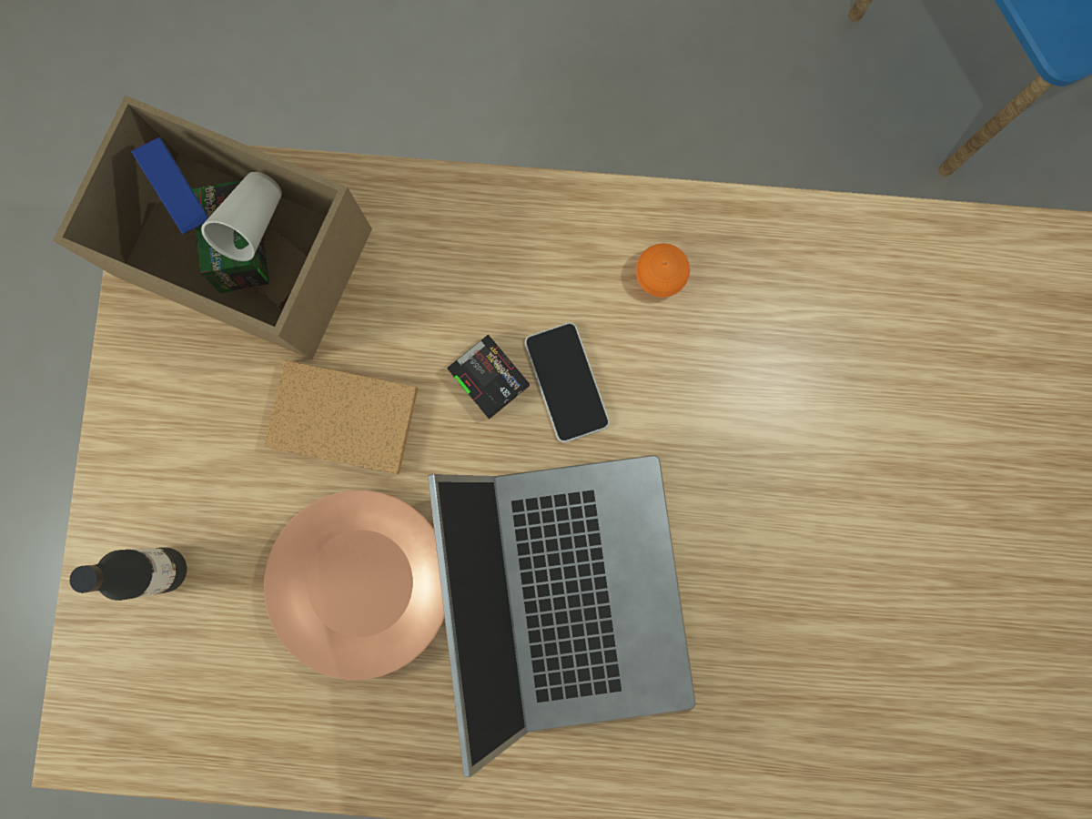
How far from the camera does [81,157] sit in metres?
2.045

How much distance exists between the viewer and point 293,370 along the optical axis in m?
1.321

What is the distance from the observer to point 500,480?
1.312m

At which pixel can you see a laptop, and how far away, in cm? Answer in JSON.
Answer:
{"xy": [558, 601], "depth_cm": 129.2}

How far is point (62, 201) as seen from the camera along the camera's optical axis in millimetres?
2034

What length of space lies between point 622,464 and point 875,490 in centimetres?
34.2

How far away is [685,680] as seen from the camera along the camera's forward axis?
4.201 feet

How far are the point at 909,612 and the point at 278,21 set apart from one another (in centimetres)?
169.8

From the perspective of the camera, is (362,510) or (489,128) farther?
(489,128)

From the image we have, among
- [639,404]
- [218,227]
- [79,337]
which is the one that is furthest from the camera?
[79,337]

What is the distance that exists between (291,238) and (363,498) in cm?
37.4

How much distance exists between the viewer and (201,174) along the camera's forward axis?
4.500 ft

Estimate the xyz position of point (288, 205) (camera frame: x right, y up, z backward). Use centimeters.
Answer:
(-35.8, 28.3, -136.6)

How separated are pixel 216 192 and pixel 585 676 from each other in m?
0.786

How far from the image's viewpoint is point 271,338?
1254 mm

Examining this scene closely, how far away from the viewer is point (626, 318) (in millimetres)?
1349

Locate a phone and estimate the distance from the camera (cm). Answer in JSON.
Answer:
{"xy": [567, 382], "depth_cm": 133.1}

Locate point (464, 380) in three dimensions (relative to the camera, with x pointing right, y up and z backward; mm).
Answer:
(-108, 38, -1312)

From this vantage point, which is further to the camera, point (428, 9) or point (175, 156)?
point (428, 9)
